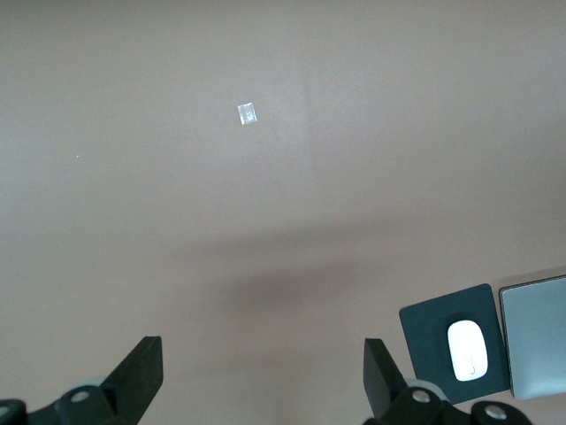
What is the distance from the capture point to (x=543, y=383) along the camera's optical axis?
1.978 feet

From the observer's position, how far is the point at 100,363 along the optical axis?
598mm

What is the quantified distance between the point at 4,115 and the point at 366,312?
2.176 ft

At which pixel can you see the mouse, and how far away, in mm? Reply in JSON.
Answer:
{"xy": [468, 350], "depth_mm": 578}

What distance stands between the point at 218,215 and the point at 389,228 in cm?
28.0

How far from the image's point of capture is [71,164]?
1.788 feet

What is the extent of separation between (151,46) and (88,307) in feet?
1.443

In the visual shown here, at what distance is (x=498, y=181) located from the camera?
55.0cm

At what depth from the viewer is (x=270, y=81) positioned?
526mm

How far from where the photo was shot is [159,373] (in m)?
0.147

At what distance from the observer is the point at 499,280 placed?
57.6cm

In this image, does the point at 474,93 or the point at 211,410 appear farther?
the point at 211,410

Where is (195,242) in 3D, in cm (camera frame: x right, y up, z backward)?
(-14.8, -4.2, -56.5)

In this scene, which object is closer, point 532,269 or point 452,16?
point 452,16

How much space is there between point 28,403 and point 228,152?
572mm

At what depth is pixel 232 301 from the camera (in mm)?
581

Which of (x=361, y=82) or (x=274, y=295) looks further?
(x=274, y=295)

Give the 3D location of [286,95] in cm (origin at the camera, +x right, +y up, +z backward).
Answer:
(0.0, 18.7, -52.9)
